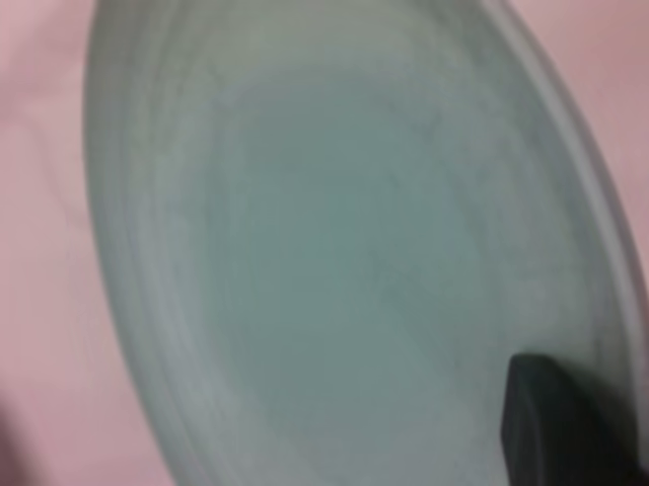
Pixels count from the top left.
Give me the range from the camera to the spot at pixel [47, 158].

45.9 centimeters.

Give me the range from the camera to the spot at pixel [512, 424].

11.9 centimeters.

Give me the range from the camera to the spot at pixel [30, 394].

39.5 centimeters.

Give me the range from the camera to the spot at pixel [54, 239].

43.2 centimeters.

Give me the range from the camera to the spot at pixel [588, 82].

31.9 centimeters.

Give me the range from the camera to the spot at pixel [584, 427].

9.7 centimeters.

